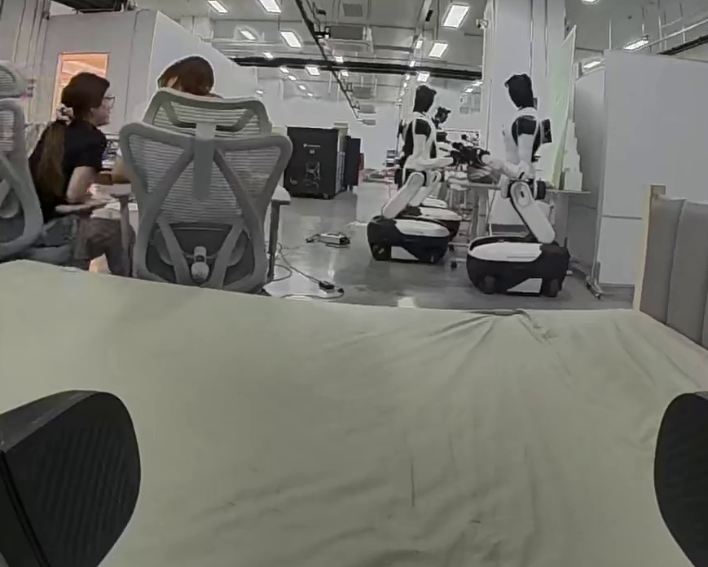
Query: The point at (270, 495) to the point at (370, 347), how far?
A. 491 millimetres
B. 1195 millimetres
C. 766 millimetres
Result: A
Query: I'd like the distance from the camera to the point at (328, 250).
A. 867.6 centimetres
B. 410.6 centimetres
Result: B
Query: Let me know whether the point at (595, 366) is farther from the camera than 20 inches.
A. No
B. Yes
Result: B
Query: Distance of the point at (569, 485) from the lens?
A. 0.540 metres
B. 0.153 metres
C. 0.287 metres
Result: A
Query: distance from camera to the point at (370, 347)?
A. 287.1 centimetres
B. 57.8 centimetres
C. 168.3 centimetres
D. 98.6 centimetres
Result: D
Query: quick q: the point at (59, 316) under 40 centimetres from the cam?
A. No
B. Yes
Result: A
